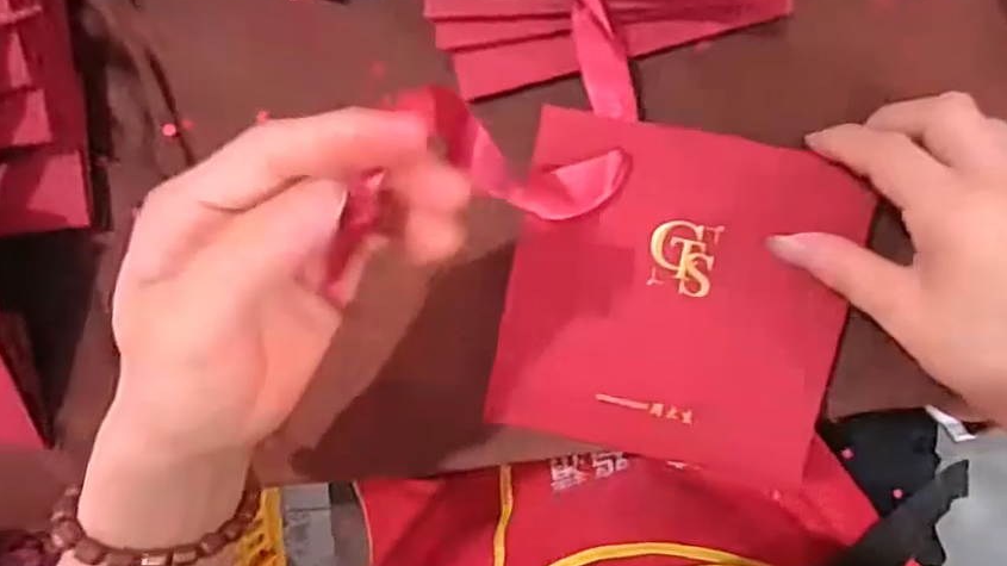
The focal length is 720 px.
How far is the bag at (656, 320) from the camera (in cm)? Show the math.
Edges: (513, 256), (840, 335)
Real size ≈ 13.8 cm
Size in pixels = √((840 - 513)² + (335 - 256)²) = 336 px
Distance = focal length × real size / size in pixels = 720 × 13.8 / 336 = 29.6 cm
